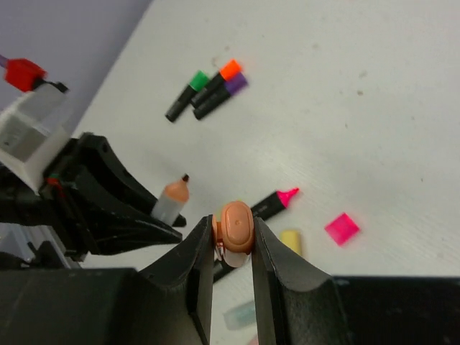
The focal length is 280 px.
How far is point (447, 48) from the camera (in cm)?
32.8
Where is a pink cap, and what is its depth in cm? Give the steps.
Pixel: (342, 229)
Edge pixels: (331, 237), (352, 221)
Span in pixels = √((352 - 331)² + (237 - 221)²) = 26 px
Actual span ≈ 3.0 cm
Distance = focal length · actual span / span in pixels = 280 · 3.0 / 26 = 32.3 cm
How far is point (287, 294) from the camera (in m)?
0.041
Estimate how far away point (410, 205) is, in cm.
30.3
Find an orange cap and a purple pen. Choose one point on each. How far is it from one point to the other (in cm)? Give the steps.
Orange cap: at (232, 68), depth ≈ 46.5 cm
Purple pen: at (238, 82), depth ≈ 45.1 cm
Offset across the image ≈ 2.9 cm
Depth offset = 46.5 - 45.1 = 1.4 cm
Total distance = √(offset across the image² + depth offset²) = √(2.9² + 1.4²) = 3.2 cm
